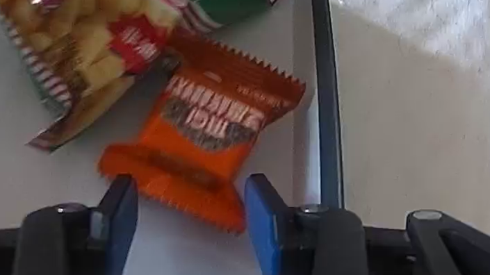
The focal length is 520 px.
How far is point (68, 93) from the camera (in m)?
0.172
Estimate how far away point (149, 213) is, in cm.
17.6
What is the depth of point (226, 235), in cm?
17.4
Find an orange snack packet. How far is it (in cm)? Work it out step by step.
Location: (196, 139)
Opposite edges: (167, 204), (235, 50)
Size in pixels = √((235 - 167)² + (204 - 50)²) = 168 px
Physical size ≈ 6.1 cm
Distance = focal length · physical size / size in pixels = 520 · 6.1 / 168 = 18.9 cm
